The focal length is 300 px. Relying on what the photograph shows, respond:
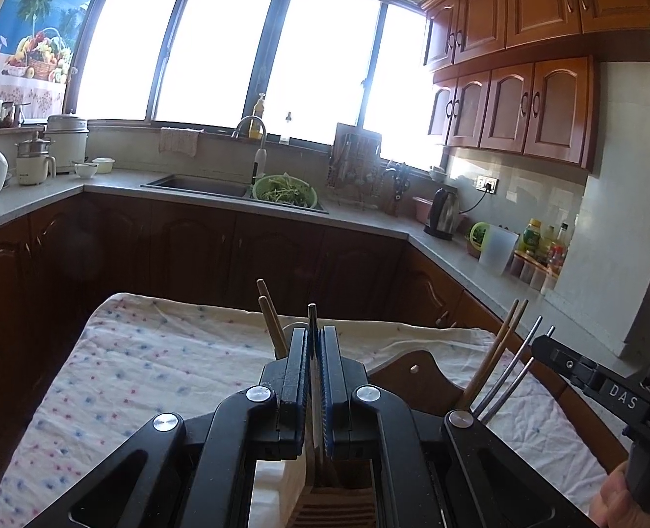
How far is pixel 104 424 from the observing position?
228 millimetres

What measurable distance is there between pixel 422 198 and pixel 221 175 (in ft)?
3.710

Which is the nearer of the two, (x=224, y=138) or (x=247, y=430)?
(x=247, y=430)

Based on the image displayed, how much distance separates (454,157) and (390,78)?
27.03 inches

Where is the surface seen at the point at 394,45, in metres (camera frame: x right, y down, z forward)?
(0.484, -1.454, 1.603)

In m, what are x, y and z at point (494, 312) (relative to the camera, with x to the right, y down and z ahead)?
(0.457, 0.130, 0.719)

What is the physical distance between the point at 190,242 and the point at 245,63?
1.219 meters

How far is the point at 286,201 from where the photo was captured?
1.347 metres

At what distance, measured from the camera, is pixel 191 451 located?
0.056 m

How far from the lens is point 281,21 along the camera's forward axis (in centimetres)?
143.6

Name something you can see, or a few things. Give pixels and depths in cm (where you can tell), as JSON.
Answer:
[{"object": "wooden holder", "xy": [325, 501], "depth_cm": 15.0}, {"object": "white dotted cloth", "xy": [152, 378], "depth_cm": 31.9}, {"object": "grey countertop", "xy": [363, 224], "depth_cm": 123.2}, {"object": "thin dark utensil handle", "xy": [311, 317]}]

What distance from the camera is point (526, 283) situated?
0.962m

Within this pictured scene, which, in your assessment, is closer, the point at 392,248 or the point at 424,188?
the point at 392,248

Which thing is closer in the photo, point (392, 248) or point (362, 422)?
point (362, 422)

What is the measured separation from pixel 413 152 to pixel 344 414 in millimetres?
2055

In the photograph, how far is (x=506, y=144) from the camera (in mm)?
1025

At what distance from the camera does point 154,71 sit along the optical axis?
1401 millimetres

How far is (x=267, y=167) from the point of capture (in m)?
1.576
